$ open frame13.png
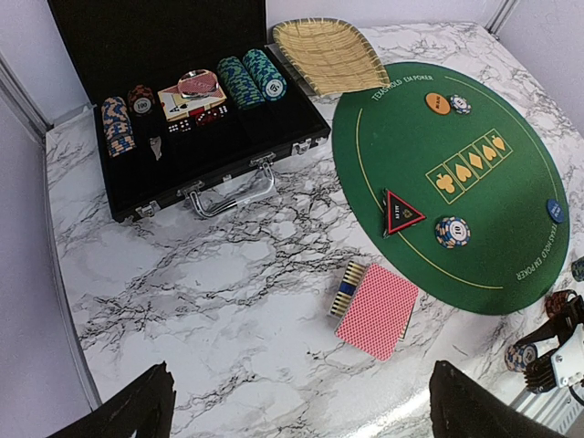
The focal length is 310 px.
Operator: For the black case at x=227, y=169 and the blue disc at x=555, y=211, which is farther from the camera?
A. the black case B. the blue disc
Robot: B. the blue disc
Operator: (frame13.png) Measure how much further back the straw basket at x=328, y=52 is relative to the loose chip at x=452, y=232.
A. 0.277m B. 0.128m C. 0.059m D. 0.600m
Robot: B. 0.128m
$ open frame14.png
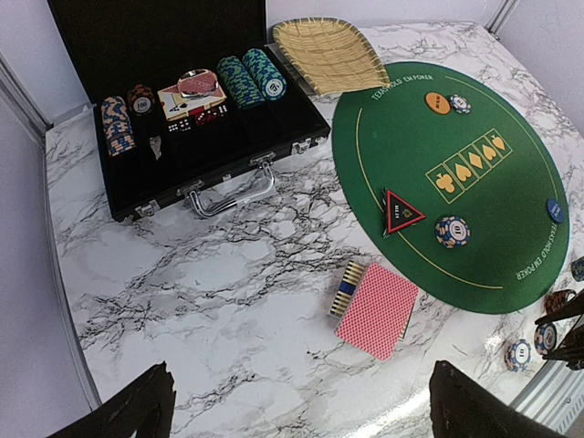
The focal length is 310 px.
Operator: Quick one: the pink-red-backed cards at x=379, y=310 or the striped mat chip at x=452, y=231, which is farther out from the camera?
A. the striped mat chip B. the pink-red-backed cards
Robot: A. the striped mat chip
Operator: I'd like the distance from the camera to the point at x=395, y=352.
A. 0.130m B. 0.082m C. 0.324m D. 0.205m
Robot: C. 0.324m
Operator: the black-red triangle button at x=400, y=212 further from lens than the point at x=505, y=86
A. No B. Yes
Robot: A. No
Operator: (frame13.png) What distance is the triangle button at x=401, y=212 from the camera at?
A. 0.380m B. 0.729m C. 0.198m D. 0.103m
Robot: A. 0.380m
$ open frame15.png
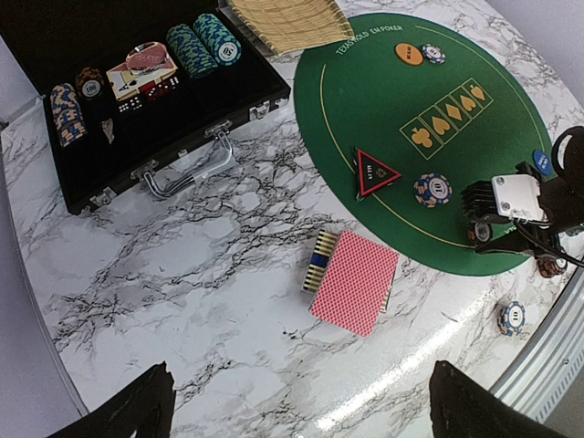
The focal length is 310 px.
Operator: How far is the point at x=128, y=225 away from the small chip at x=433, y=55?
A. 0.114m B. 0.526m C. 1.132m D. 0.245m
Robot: B. 0.526m
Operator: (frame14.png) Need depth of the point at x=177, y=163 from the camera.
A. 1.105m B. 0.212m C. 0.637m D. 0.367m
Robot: D. 0.367m
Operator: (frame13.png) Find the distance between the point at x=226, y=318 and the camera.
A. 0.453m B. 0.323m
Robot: B. 0.323m
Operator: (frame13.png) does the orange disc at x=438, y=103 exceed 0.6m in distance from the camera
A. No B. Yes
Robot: A. No
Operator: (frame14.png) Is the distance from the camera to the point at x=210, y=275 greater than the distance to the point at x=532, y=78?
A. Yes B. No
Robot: B. No
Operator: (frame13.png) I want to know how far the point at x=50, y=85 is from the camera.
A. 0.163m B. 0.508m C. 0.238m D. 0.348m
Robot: D. 0.348m
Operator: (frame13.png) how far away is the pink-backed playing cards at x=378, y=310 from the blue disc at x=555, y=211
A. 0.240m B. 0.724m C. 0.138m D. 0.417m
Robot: D. 0.417m
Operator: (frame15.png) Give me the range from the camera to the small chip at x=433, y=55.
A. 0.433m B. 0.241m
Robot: A. 0.433m
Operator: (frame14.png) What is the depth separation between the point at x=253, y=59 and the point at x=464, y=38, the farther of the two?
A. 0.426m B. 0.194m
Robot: B. 0.194m
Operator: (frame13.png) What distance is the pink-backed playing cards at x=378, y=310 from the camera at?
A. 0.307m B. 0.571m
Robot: A. 0.307m
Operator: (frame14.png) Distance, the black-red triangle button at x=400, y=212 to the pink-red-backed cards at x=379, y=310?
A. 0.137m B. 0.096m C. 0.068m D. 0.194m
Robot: A. 0.137m
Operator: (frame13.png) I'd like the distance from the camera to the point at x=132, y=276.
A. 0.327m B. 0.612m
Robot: A. 0.327m
